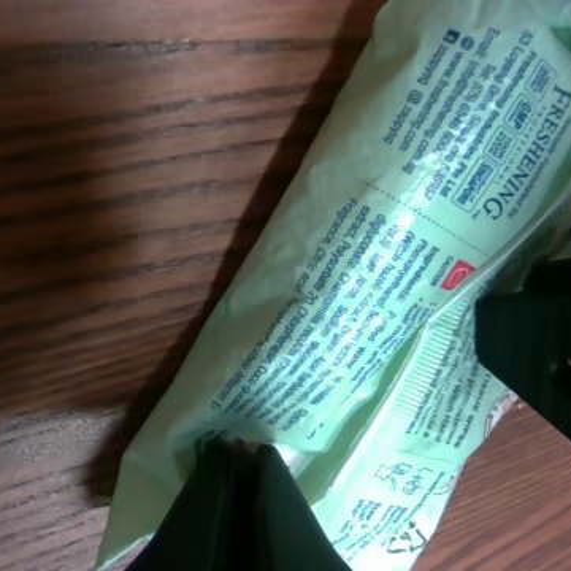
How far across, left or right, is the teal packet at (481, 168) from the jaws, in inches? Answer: Close to 1.4 in to the right.
